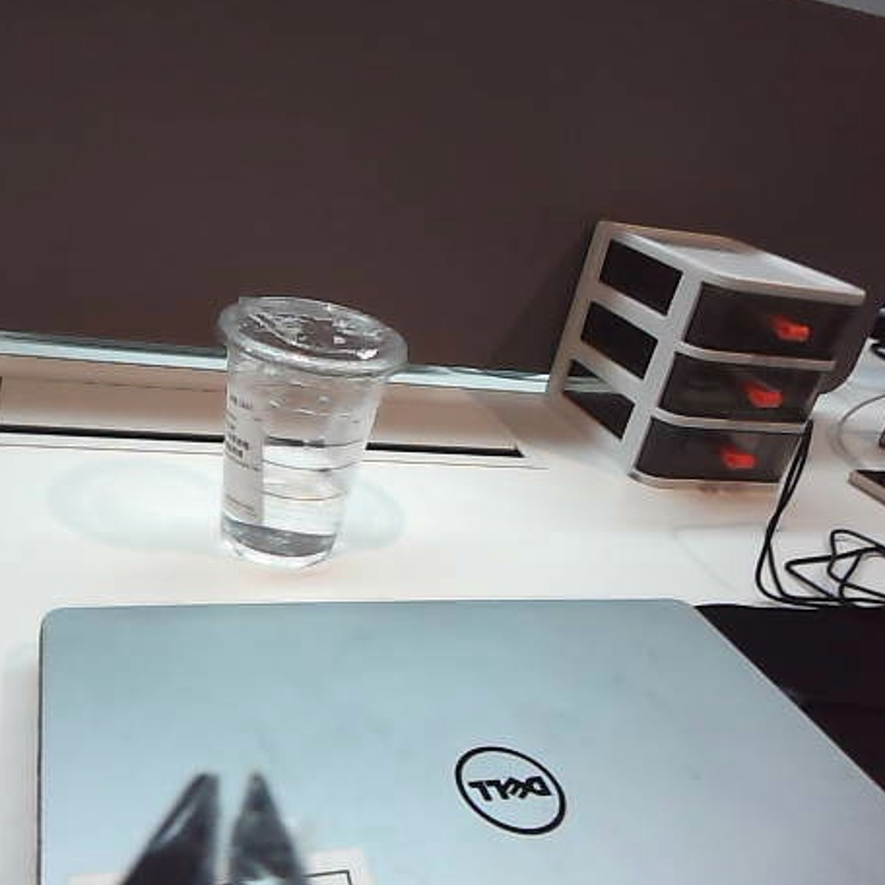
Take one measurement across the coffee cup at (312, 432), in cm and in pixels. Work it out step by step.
Real span ~ 13.6 cm
Opposite edges: (312, 301), (312, 561)
Span in pixels = 561 - 301 = 260 px
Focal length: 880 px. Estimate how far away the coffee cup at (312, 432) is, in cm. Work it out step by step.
Depth = focal length * real span / span in pixels = 880 * 13.6 / 260 = 46.0 cm
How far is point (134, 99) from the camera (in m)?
0.586
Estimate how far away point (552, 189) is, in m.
0.687
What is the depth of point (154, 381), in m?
0.662
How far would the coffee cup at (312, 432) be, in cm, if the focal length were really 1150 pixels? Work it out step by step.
Depth = focal length * real span / span in pixels = 1150 * 13.6 / 260 = 60.2 cm
